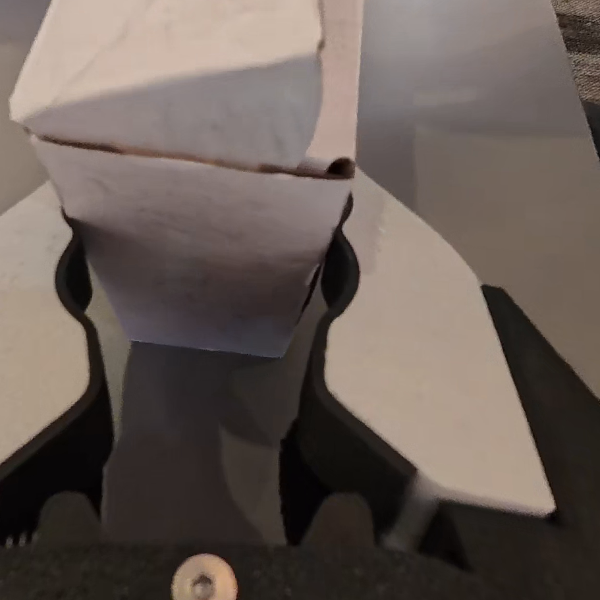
* **range to point x=216, y=323:** 0.142 metres
* **point x=532, y=284 depth (from camera):** 0.201 metres
* **less depth (point x=155, y=517 vs point x=392, y=484):** Point x=392, y=484
* **camera depth of point x=244, y=596:** 0.053 metres
* **3D dist point x=392, y=484 to point x=81, y=66:** 0.071 metres
* **point x=480, y=558 distance from viewpoint:** 0.064 metres
